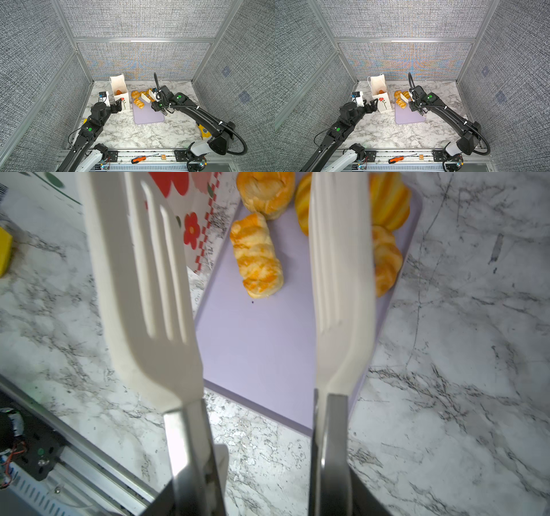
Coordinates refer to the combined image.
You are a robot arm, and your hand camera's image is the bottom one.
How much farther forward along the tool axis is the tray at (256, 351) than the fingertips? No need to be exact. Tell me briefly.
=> Something like 201 millimeters.
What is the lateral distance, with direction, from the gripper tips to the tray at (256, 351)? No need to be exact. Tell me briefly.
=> Something like 20 millimeters to the left.
